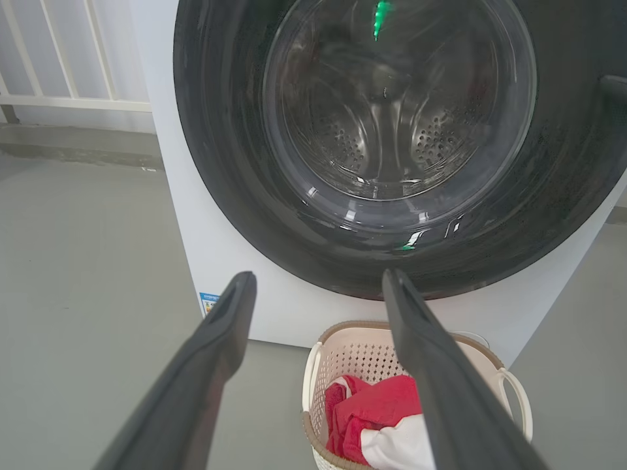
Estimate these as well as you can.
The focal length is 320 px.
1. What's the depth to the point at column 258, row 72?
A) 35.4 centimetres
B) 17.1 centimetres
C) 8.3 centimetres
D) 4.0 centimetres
A
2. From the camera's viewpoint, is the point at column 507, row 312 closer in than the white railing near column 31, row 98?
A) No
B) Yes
B
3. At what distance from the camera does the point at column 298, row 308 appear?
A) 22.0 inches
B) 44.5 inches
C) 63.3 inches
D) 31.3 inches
A
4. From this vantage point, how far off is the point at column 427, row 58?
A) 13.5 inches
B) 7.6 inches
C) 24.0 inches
A
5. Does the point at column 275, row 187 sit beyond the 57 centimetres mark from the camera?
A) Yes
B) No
B
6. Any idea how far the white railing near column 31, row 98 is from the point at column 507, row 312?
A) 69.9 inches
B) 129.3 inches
A
